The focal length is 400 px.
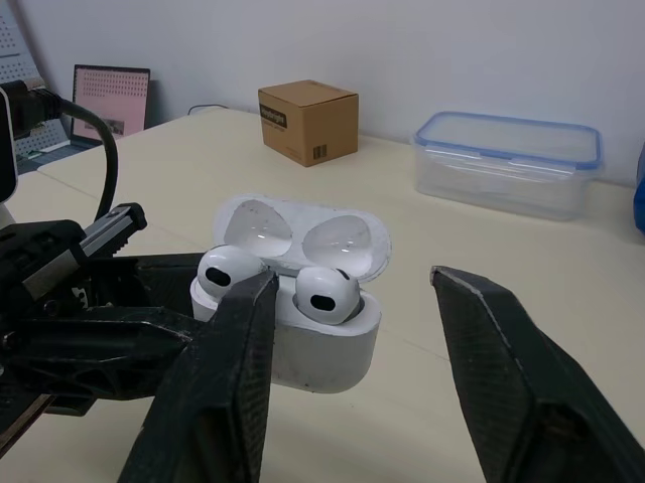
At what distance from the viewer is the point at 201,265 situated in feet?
0.36

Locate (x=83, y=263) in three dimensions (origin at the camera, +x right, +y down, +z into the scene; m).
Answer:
(-0.094, 0.008, 0.152)

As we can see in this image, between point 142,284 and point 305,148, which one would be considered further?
point 305,148

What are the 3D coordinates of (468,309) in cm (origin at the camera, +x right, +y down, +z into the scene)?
(3.0, 1.4, 8.1)

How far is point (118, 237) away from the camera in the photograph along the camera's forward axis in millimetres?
176

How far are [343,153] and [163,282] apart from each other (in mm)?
562

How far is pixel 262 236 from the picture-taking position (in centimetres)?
12.6

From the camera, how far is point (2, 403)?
0.408 ft

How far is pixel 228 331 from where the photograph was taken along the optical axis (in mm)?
70

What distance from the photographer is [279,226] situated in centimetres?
12.4

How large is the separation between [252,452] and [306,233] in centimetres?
6.7

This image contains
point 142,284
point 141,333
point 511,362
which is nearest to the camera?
point 511,362

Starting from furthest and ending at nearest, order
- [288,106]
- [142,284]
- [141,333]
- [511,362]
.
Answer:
[288,106], [142,284], [141,333], [511,362]

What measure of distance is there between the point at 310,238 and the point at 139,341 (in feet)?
0.18

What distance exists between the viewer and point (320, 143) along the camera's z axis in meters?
0.64

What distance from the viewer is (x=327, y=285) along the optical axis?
10.1cm

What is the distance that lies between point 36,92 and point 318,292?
15.2 centimetres

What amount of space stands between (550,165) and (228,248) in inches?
17.85

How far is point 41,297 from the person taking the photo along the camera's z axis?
13.1 centimetres

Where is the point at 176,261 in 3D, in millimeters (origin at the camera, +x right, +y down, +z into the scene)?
(-55, 6, 145)

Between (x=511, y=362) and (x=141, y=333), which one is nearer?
(x=511, y=362)

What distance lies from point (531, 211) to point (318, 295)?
0.47m

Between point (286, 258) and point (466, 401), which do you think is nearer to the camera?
point (466, 401)
